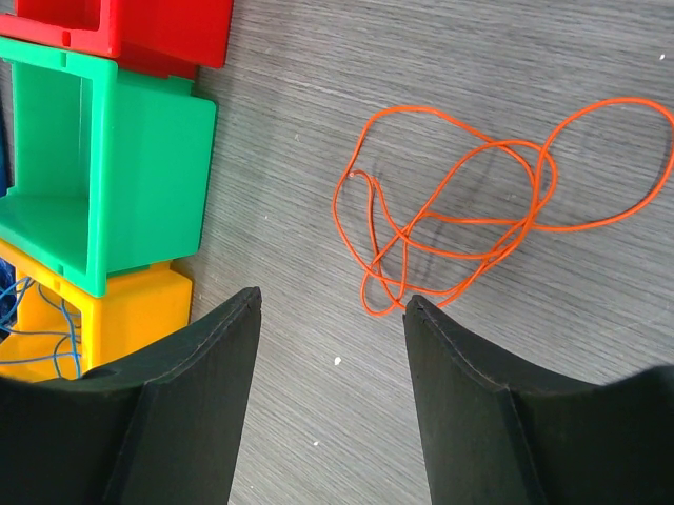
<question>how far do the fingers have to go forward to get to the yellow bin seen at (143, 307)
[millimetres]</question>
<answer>Roughly 53 millimetres ahead of the tips.</answer>
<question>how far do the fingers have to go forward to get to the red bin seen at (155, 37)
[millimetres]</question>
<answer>Roughly 129 millimetres ahead of the tips.</answer>
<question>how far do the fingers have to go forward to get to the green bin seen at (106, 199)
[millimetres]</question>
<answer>Roughly 68 millimetres ahead of the tips.</answer>
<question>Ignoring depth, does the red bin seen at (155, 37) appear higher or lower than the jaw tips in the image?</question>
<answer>In the image, the red bin seen at (155, 37) appears higher than the jaw tips.</answer>
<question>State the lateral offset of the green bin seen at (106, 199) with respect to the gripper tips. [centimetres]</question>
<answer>Should be 11.3 centimetres left.</answer>
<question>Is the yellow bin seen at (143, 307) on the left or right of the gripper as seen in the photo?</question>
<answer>Hmm, left.</answer>
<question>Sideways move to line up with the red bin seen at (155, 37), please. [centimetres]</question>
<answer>8.9 centimetres left, approximately.</answer>
